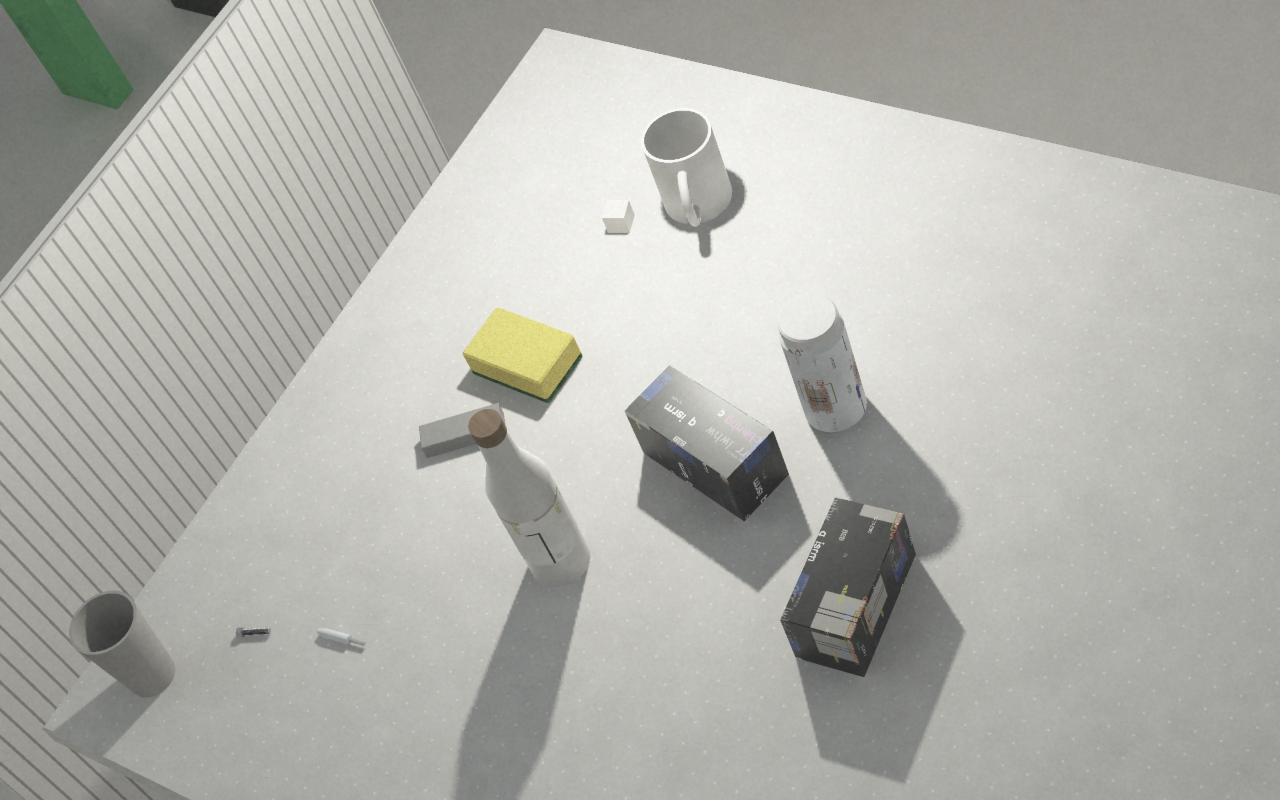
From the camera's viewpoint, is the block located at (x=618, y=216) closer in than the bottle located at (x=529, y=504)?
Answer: No.
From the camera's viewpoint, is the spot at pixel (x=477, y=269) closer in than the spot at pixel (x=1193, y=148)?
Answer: Yes.
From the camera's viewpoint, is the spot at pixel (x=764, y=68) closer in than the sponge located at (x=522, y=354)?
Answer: No.
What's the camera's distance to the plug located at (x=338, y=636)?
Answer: 1.97 m.
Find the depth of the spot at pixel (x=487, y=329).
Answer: 2.11 m.
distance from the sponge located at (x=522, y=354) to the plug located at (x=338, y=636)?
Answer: 0.34 m.
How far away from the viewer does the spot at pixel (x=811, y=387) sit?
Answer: 1.91 m.
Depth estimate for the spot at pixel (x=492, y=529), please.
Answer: 2.01 m.
